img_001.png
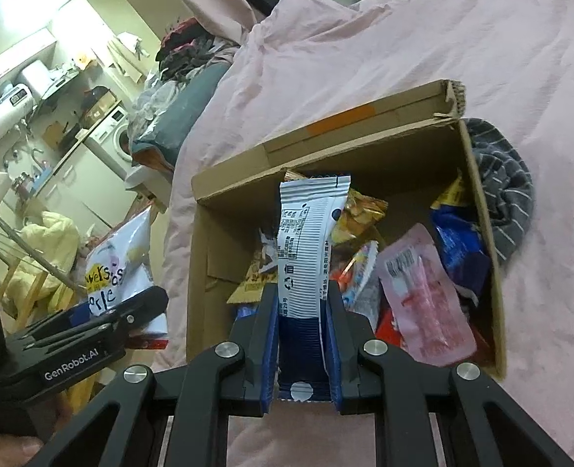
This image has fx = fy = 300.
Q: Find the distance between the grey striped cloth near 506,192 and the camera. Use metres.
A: Roughly 0.238 meters.
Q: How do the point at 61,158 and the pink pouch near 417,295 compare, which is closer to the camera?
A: The pink pouch near 417,295.
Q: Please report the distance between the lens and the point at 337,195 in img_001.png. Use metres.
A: Roughly 0.115 meters.
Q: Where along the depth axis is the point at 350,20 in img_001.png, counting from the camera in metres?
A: Roughly 0.762 meters.
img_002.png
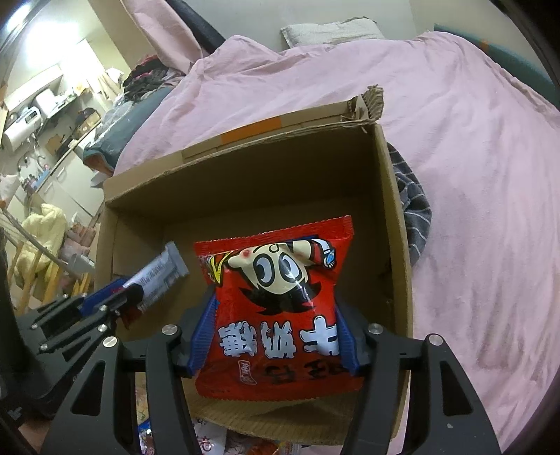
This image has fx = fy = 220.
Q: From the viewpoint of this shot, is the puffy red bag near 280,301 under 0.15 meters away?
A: Yes.
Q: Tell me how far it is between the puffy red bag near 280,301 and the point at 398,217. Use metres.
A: Roughly 0.068 meters.
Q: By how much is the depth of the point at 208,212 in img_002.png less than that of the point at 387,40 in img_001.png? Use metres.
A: 0.413 meters.
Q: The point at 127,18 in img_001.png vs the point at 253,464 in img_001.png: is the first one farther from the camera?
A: Yes.
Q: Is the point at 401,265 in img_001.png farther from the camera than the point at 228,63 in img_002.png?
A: No.
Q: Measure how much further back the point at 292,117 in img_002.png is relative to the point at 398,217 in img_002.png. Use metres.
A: Roughly 0.181 meters.
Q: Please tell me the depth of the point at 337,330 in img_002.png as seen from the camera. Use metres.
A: Roughly 0.083 meters.
